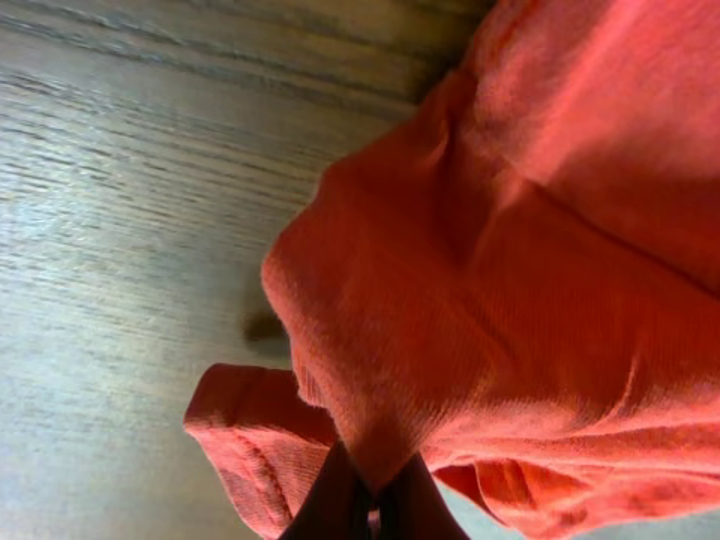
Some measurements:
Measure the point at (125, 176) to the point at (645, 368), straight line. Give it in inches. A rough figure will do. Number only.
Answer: 4
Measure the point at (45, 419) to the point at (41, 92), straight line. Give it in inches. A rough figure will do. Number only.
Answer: 5
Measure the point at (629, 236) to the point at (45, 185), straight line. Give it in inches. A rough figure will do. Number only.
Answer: 5
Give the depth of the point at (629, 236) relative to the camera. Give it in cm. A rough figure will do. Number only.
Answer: 10
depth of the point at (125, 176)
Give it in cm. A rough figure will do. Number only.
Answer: 10
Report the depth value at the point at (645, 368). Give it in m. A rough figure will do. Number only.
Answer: 0.10
